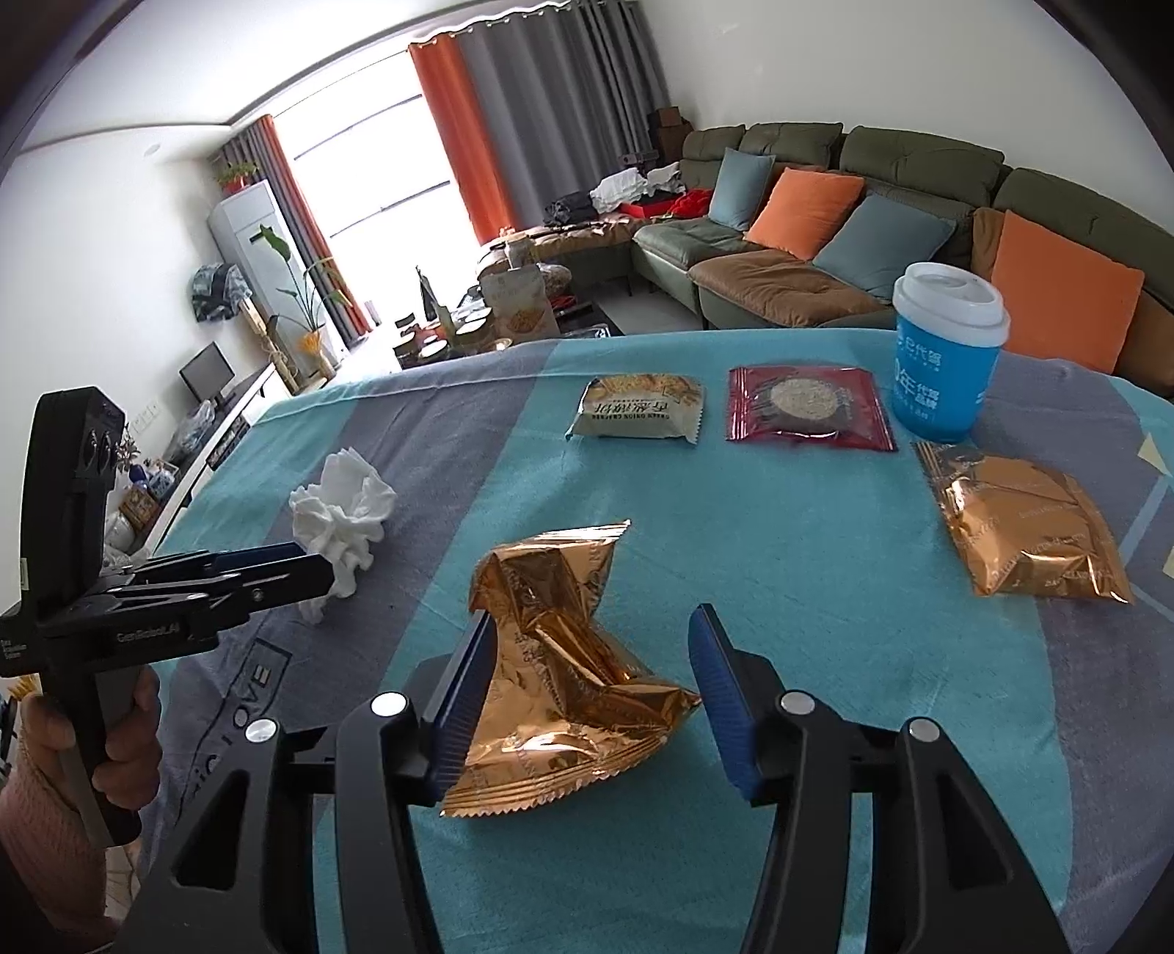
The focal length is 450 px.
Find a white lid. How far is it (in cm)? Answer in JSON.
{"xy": [947, 303], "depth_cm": 13.0}
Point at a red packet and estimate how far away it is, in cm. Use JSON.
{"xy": [792, 402], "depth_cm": 20.5}
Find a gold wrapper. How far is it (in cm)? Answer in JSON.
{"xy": [577, 710], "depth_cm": 11.7}
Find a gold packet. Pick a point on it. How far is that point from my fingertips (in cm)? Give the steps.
Where the fingertips would meet: pixel (594, 633), depth ≈ 12.9 cm
Gold packet: pixel (621, 405), depth ≈ 22.2 cm
Ahead = object depth − fingertip depth = 22.2 − 12.9 = 9.3 cm
Right of the fingertips ≈ 1.4 cm
Down from the fingertips ≈ -8.8 cm
Distance = √(ahead² + right² + down²) = √(9.3² + 1.4² + (-8.8)²) = 12.9 cm
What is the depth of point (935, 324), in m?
0.137
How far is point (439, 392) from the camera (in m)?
0.300
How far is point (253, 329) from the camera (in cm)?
227.1
